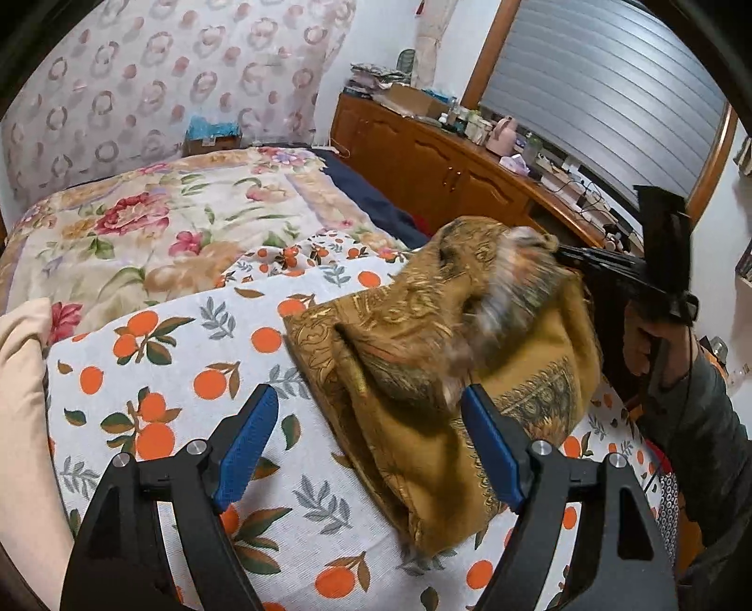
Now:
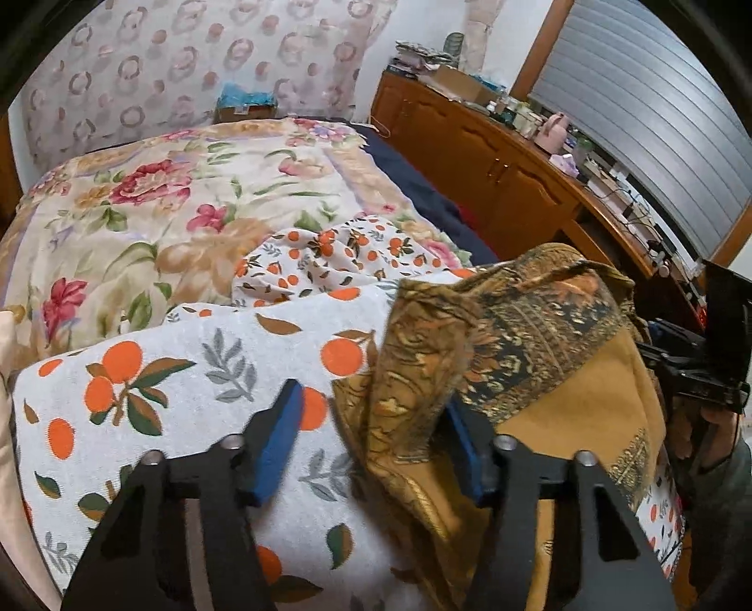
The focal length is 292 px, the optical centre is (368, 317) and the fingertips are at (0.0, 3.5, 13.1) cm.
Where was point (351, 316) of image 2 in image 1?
[298, 285]
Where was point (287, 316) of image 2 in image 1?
[255, 287]
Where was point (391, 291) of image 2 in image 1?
[327, 271]
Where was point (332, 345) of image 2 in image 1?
[285, 303]
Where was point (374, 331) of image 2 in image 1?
[314, 294]
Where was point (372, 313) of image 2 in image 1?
[313, 283]
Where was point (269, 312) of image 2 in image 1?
[243, 286]
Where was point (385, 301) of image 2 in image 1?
[322, 276]
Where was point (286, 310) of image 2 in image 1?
[254, 285]
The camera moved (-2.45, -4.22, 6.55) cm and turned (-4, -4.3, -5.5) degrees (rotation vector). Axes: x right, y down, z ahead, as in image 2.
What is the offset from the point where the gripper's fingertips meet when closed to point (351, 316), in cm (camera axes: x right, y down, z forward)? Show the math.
In image 1: (298, 285)
Lens distortion: small
Corrected for the turn = (298, 285) rotated by (4, 4.3, 5.5) degrees = (324, 259)
Disparity in y = 259 - 316 = -57 px
Pixels from centre = 259 - 317 = -58 px
Depth = (focal length × move down - pixels from centre × move ahead) / disparity = (292 × (-4.22) - (-58) × 6.55) / (-57) = (-1232.24 - (-379.9)) / (-57) = -852.34 / (-57) = 15.0 cm
Right of the camera = (x - centre x) × depth / focal length = (351 - 368) × 15.0 / 292 = -0.9 cm
Down from the camera = (y - centre y) × depth / focal length = (316 - 317) × 15.0 / 292 = -0.1 cm
Offset = (right, down, depth) - fingertips = (-0.9, -0.1, 15.0) - (0.0, 3.5, 13.1) = (-0.9, -3.6, 1.9) cm
Would the fingertips close on that exact spot? no
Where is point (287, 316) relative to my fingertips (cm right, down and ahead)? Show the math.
In image 1: (255, 287)
Lens distortion: small
Corrected for the turn = (255, 287) rotated by (4, 4.3, 5.5) degrees = (283, 258)
Disparity in y = 258 - 316 = -58 px
Pixels from centre = 258 - 317 = -59 px
Depth = (focal length × move down - pixels from centre × move ahead) / disparity = (292 × (-4.22) - (-59) × 6.55) / (-58) = (-1232.24 - (-386.45)) / (-58) = -845.79 / (-58) = 14.6 cm
Right of the camera ≈ -4.2 cm
Down from the camera ≈ -0.1 cm
Offset = (right, down, depth) - fingertips = (-4.2, -0.1, 14.6) - (0.0, 3.5, 13.1) = (-4.2, -3.6, 1.5) cm
Would the fingertips close on that exact spot? no
